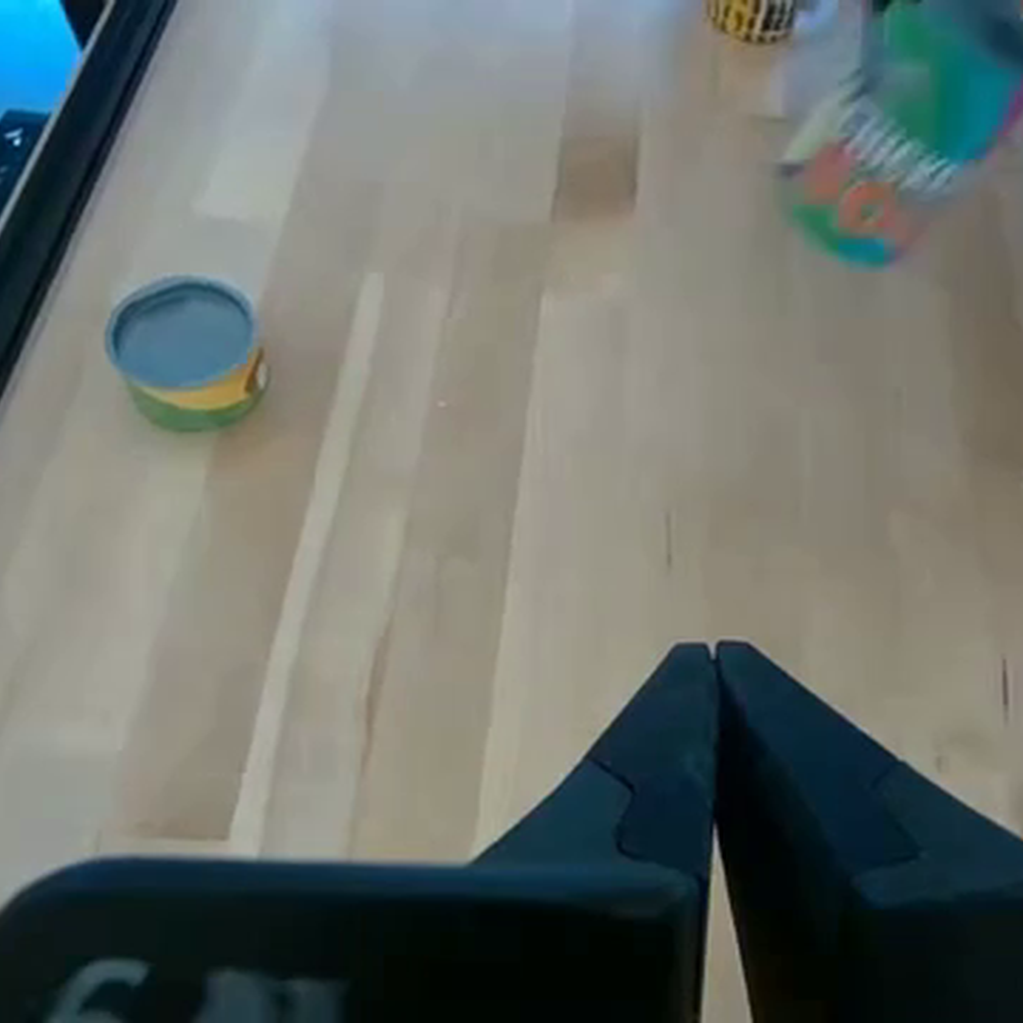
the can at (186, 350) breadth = 5.8 cm
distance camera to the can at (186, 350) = 41.6 cm
